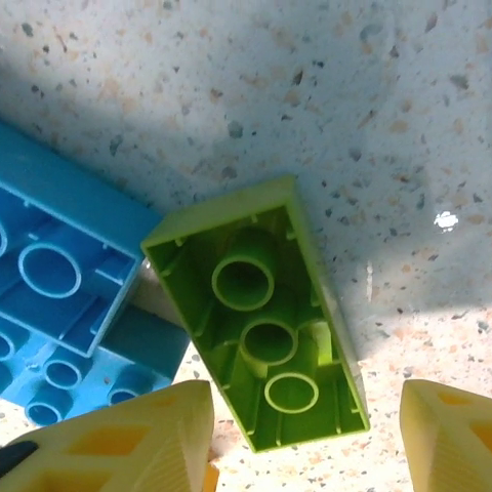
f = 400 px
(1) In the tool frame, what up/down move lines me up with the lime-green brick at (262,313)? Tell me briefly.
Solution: Move 2.0 centimeters up.
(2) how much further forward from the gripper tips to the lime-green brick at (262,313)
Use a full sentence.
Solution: The approach depth from the fingertips to the lime-green brick at (262,313) is about 0.5 centimeters.
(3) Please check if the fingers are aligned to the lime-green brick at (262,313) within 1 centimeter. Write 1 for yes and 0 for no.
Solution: 0
